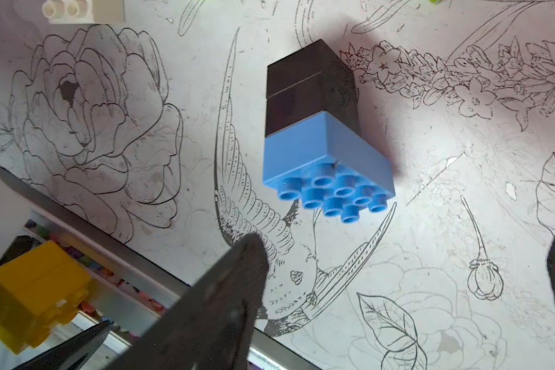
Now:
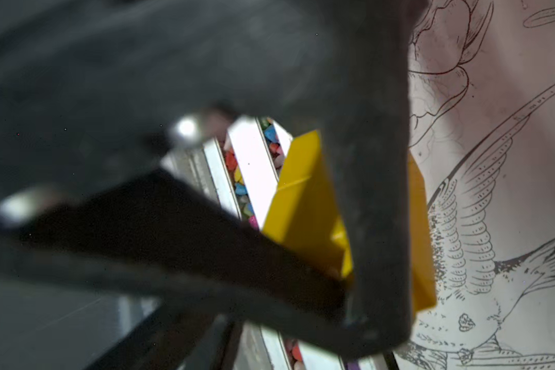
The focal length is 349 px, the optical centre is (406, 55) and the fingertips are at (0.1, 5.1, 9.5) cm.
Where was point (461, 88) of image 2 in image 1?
[177, 118]
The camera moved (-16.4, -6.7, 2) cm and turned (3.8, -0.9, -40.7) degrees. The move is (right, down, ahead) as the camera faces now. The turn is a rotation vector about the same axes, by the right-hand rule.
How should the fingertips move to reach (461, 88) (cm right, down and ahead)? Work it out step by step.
Same point in image 1: (177, 118)
Lens distortion: small
With the camera's turn undone = (177, 118) rotated by (-3.8, 0.9, 40.7) degrees = (191, -22)
Disparity in x = 191 - 461 = -270 px
Pixels from centre = 191 - 406 = -215 px
Depth = (focal length · move right - pixels from centre · move ahead) / disparity = (349 · (-16.4) - (-215) · 2) / (-270) = (-5723.6 - (-430)) / (-270) = -5293.6 / (-270) = 19.6 cm
Right of the camera ≈ 3.1 cm
Down from the camera ≈ 1.7 cm
From the fingertips = (right, down, depth) - fingertips = (3.1, 1.7, 19.6) - (0.1, 5.1, 9.5) = (3.0, -3.4, 10.1) cm
Between the fingers? no
